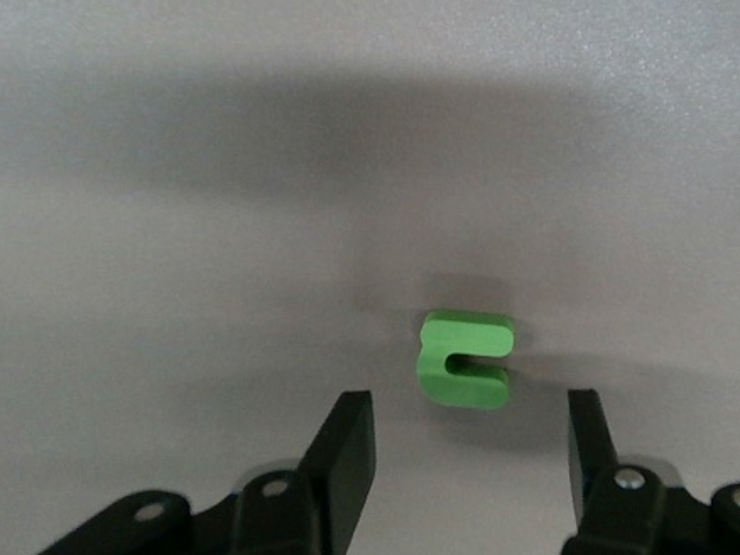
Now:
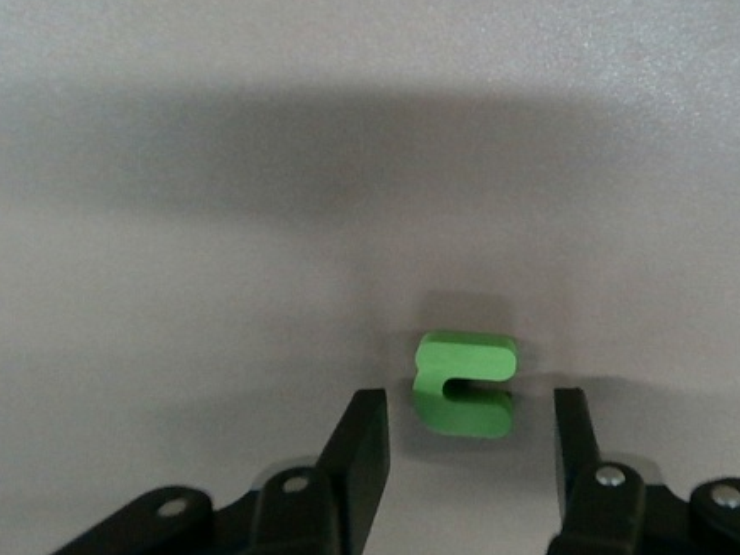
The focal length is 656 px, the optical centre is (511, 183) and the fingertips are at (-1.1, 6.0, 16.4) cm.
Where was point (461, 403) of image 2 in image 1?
[461, 376]
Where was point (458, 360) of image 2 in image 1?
[459, 336]
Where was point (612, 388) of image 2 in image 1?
[601, 366]
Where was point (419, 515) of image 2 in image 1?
[420, 478]
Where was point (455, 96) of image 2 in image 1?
[462, 92]
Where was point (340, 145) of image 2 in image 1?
[353, 135]
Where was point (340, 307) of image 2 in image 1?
[350, 285]
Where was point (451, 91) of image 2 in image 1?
[459, 87]
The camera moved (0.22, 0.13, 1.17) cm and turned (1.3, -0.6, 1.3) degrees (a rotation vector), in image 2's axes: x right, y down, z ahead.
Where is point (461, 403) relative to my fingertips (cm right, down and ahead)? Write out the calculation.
In image 1: (461, 376)
Lens distortion: small, but the parallax is too slight for a reliable depth
Depth by eye ≈ 15.5 cm
Right of the camera = (x − centre x) × depth / focal length = (461 − 511) × 15.5 / 656 = -1.2 cm
Down from the camera = (y − centre y) × depth / focal length = (403 − 183) × 15.5 / 656 = 5.2 cm
Offset = (right, down, depth) − fingertips = (-1.2, 5.2, 15.5) − (-1.1, 6.0, 16.4) = (-0.1, -0.8, -0.9) cm
Would the fingertips close on that exact spot? yes
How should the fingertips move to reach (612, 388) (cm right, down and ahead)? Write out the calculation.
In image 1: (601, 366)
Lens distortion: small
Corrected for the turn = (601, 366) rotated by (-1.3, 0.6, -1.3) degrees = (613, 380)
Shift in y = 380 − 388 = -8 px, too small to triangulate
Depth by eye ≈ 16.2 cm
Right of the camera = (x − centre x) × depth / focal length = (612 − 511) × 16.2 / 656 = 2.5 cm
Down from the camera = (y − centre y) × depth / focal length = (388 − 183) × 16.2 / 656 = 5.1 cm
Offset = (right, down, depth) − fingertips = (2.5, 5.1, 16.2) − (-1.1, 6.0, 16.4) = (3.6, -0.9, -0.2) cm
Would the fingertips close on that exact spot? maybe
